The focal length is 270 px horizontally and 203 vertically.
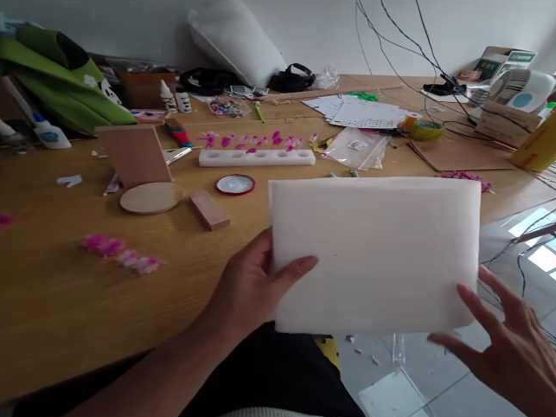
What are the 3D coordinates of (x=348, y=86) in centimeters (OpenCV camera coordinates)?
(32.6, -75.0, 113.2)

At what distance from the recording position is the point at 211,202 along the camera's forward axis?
1.652ft

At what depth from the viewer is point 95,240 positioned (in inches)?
17.55

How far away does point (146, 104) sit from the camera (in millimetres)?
781

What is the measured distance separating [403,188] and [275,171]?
0.40 metres

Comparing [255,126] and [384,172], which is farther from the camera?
[255,126]

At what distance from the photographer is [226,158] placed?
60.8 centimetres

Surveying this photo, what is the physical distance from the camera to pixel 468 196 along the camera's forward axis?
249mm

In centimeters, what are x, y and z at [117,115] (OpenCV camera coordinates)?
(-37.0, -29.1, 66.2)

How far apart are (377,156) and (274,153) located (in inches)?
10.85

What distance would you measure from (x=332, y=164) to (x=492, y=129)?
0.63 meters

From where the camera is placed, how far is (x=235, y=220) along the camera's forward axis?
480 millimetres

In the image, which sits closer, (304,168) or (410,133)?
(304,168)

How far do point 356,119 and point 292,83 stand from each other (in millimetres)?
403

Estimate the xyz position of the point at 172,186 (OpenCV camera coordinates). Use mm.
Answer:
(-188, -58, 534)

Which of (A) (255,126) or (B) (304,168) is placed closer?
(B) (304,168)

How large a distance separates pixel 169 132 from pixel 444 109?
1.06 meters

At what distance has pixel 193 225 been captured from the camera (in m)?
0.48

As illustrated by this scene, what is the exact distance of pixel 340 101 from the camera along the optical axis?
3.222 feet

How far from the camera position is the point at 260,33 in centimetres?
94.0

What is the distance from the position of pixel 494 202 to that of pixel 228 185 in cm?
59.8
